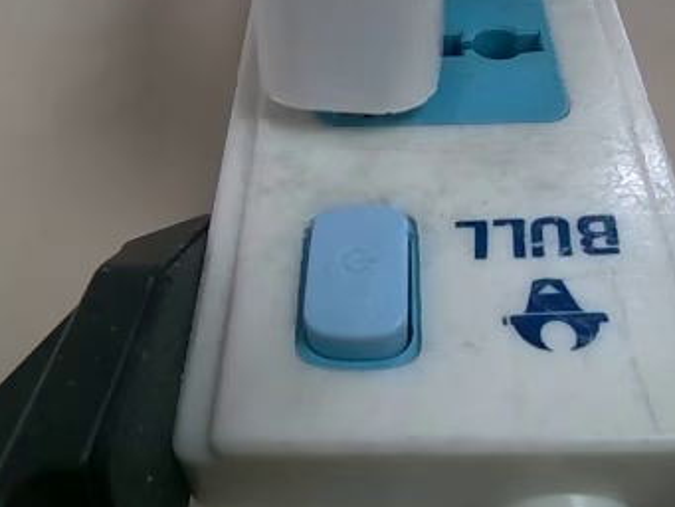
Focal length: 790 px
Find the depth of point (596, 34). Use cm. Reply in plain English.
Along the camera's viewing axis, point (596, 34) is 11.1 cm out.
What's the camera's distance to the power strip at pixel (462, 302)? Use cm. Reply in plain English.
Judging by eye, the power strip at pixel (462, 302) is 8.5 cm from the camera.
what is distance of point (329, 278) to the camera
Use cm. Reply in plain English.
Point (329, 278) lies at roughly 8.3 cm from the camera.
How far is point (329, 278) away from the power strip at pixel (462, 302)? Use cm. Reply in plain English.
The power strip at pixel (462, 302) lies at a distance from point (329, 278) of about 1.4 cm.
